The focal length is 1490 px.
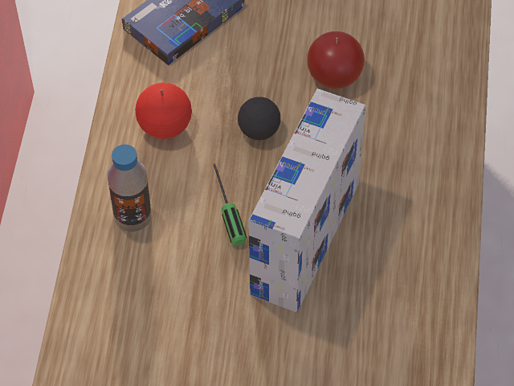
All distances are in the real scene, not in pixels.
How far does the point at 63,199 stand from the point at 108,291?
3.637 ft

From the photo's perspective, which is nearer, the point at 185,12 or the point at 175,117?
the point at 175,117

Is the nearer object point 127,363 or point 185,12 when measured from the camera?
point 127,363

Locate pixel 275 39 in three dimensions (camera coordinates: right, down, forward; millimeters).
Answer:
(26, -213, 2067)

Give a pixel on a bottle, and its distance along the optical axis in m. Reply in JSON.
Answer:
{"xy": [128, 190], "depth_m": 1.815}

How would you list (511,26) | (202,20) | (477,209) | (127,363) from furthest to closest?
1. (511,26)
2. (202,20)
3. (477,209)
4. (127,363)

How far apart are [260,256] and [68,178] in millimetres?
1269

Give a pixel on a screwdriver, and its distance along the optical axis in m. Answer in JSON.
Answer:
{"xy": [232, 219], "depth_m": 1.879}

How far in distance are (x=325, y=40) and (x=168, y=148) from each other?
25.2 centimetres

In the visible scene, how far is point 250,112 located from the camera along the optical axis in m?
1.93

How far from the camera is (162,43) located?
2.03 meters

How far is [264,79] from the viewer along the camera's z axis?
2.03 meters

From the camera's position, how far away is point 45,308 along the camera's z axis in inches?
110.04

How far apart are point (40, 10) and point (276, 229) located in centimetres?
164.5

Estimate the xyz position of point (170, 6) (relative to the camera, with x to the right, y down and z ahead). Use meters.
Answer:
(-0.120, -0.259, 2.071)

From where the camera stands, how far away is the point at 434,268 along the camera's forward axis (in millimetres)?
1860

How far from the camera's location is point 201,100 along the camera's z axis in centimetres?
200.8

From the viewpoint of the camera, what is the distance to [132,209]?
6.074 feet

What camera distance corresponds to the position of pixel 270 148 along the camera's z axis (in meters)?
1.96
